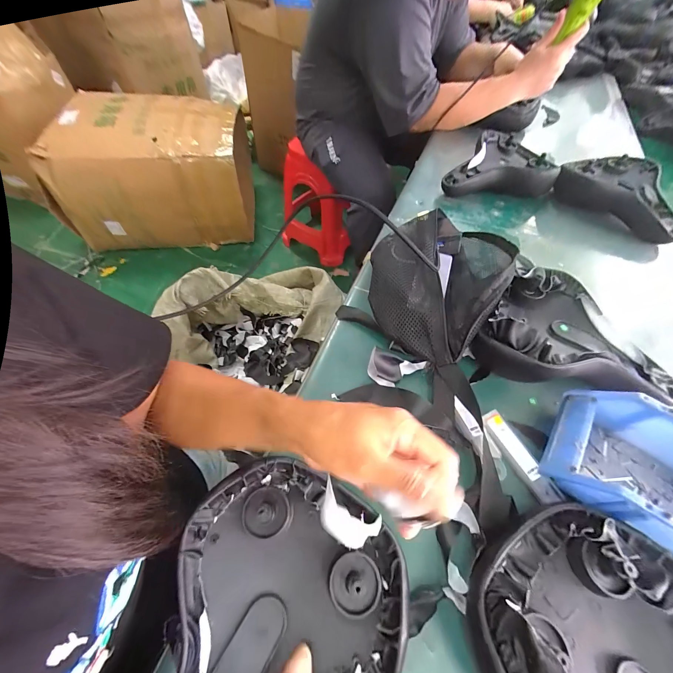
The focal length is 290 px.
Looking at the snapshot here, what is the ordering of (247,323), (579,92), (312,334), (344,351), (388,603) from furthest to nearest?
(579,92)
(247,323)
(312,334)
(344,351)
(388,603)

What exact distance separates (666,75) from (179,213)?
194.5 cm

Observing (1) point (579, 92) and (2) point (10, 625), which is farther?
(1) point (579, 92)

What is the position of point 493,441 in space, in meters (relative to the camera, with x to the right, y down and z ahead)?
(0.180, 0.120, 0.332)

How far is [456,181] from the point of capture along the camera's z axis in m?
0.611

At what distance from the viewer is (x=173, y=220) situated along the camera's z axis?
138.1 cm

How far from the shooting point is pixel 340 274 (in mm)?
1619

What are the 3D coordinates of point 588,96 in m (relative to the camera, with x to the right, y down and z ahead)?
(0.995, -0.948, 1.148)

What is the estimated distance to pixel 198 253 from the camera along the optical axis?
5.420 ft

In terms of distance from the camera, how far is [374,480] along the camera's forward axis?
18.2cm

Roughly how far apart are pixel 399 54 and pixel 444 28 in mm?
327

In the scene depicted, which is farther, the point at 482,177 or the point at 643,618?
the point at 482,177

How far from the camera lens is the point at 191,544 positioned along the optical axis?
22.7cm

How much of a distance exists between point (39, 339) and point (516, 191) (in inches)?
31.73

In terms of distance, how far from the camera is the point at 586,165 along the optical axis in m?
0.617

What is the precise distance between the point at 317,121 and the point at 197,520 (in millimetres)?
1297

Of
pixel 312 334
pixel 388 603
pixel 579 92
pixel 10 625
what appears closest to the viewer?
pixel 10 625

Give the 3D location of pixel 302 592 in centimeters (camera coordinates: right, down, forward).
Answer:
(-2.7, 20.5, 23.2)

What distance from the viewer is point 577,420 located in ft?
1.054

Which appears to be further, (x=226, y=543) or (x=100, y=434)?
(x=226, y=543)

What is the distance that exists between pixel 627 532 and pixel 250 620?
0.322m

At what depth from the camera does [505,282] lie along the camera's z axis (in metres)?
0.359

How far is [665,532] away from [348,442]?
12.21 inches
